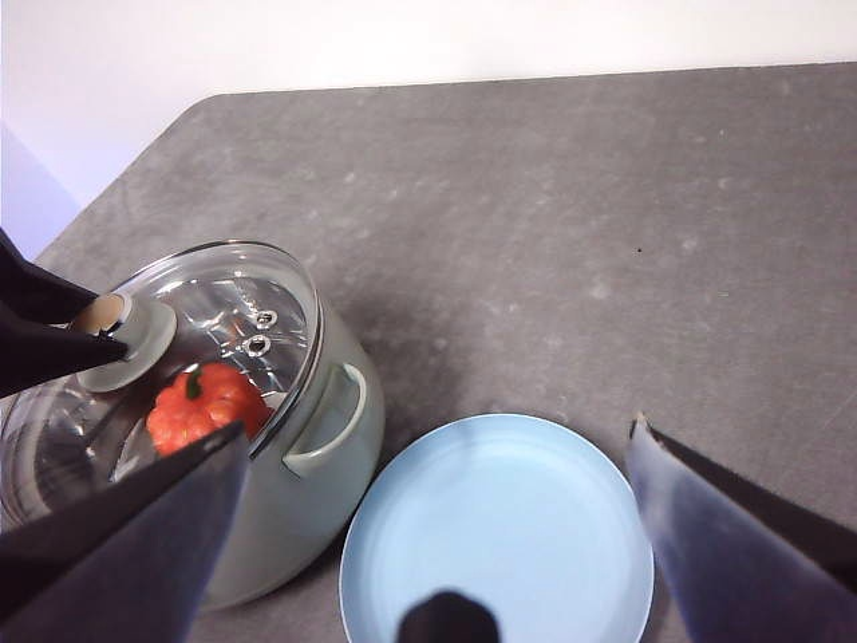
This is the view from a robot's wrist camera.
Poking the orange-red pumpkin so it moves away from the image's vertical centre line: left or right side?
right

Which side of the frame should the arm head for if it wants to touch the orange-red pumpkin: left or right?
left

